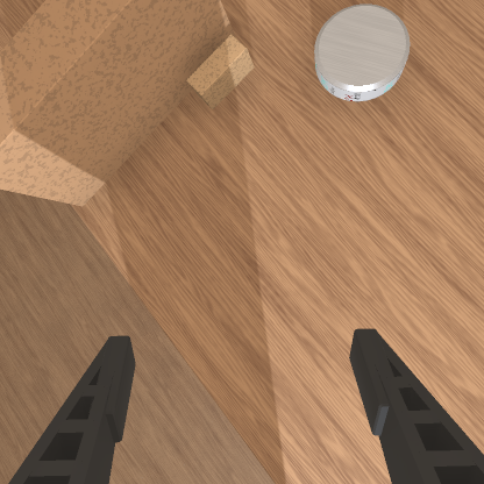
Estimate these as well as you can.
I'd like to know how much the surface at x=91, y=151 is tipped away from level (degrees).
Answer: 90
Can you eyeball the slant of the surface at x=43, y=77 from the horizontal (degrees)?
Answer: 0
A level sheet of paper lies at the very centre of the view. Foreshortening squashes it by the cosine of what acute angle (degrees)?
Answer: 11
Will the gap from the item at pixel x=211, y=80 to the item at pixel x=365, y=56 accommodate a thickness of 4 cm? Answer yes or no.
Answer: yes
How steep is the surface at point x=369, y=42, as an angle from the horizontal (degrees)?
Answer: 0
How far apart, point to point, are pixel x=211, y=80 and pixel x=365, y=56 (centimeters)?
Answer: 14
